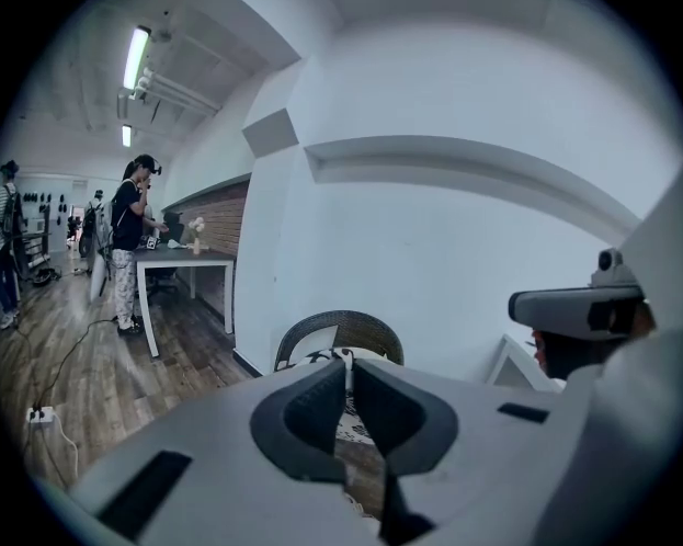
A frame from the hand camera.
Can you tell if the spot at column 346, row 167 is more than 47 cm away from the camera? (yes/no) Yes.
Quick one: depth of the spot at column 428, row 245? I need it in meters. 0.679
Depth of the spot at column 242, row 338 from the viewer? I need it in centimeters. 105.4
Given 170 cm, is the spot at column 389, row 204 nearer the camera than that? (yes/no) Yes.
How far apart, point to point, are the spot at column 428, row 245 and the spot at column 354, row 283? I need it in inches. 15.7
